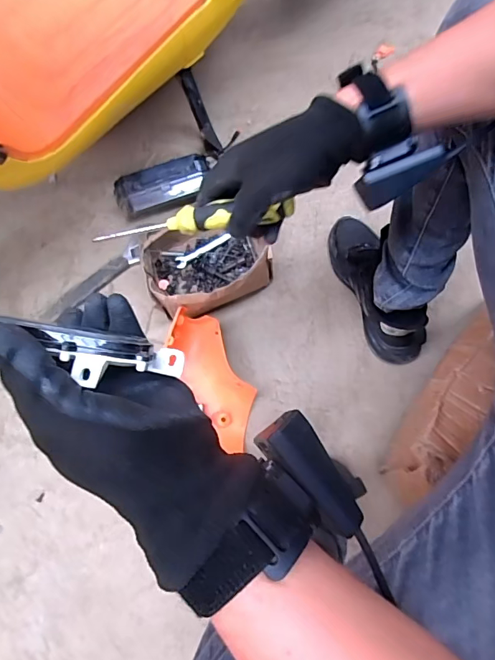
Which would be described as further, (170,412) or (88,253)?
(88,253)

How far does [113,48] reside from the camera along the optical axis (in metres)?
0.583

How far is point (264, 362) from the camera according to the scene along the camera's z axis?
721 mm

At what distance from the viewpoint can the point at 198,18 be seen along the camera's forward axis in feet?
2.075

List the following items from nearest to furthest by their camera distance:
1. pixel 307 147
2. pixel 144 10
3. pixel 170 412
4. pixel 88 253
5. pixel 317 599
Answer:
1. pixel 317 599
2. pixel 170 412
3. pixel 307 147
4. pixel 144 10
5. pixel 88 253

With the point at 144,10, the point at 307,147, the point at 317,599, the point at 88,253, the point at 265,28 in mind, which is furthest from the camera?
the point at 265,28

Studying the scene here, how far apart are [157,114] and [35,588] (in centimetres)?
85.4

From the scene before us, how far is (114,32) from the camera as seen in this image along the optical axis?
584 millimetres

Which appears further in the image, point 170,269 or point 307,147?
point 170,269

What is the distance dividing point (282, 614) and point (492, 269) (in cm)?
39.5

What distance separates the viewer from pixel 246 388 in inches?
26.38

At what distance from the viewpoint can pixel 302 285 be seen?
0.759m

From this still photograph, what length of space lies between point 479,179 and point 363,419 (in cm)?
40.5

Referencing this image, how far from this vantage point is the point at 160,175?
75.7 cm

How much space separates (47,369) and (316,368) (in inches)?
22.12

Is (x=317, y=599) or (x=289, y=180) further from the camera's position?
(x=289, y=180)

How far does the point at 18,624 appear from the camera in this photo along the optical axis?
0.603 metres

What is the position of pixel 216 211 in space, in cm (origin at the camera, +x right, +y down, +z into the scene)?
(-2.9, -11.1, 38.4)

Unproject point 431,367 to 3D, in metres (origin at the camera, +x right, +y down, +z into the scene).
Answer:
(0.305, 0.061, 0.710)

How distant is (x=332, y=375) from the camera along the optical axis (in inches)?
28.27

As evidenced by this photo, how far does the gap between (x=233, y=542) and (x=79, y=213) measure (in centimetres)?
78.4

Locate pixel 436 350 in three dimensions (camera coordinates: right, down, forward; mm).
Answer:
(317, 32, 715)

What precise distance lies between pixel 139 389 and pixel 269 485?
0.312 feet
